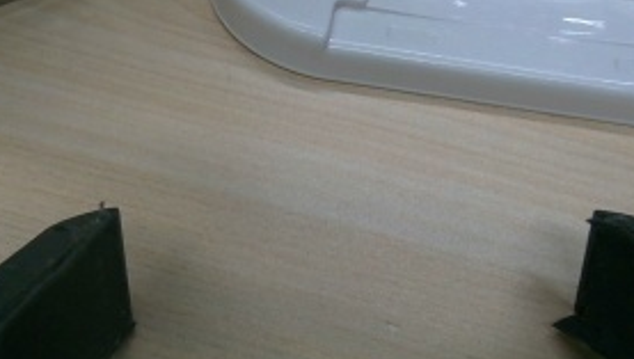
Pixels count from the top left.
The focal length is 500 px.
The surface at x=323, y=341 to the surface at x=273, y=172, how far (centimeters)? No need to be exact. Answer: Around 4 cm.
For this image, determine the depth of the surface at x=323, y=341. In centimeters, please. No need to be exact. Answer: Roughly 10 cm from the viewpoint.
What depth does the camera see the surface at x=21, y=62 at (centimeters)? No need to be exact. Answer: 13 cm, roughly.
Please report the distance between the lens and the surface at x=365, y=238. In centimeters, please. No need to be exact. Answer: 11 cm, roughly.
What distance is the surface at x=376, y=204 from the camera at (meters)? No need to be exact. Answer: The surface at x=376, y=204 sits about 0.11 m away.
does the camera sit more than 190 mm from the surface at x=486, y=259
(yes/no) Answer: no
